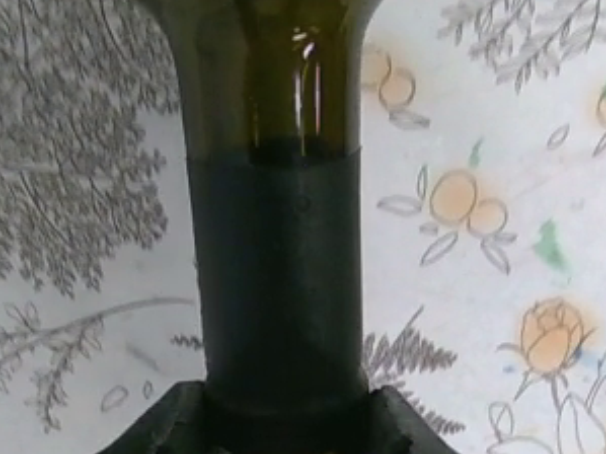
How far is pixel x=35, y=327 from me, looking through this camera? It's roughly 19.8cm from the lens.
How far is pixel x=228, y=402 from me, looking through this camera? It's roughly 12.5cm from the lens.
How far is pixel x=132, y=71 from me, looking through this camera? It's roughly 18.9cm from the lens.
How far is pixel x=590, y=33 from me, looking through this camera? It's roughly 18.9cm from the lens.
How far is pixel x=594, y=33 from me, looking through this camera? It's roughly 18.9cm from the lens.
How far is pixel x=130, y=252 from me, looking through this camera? It's roughly 19.6cm from the lens.
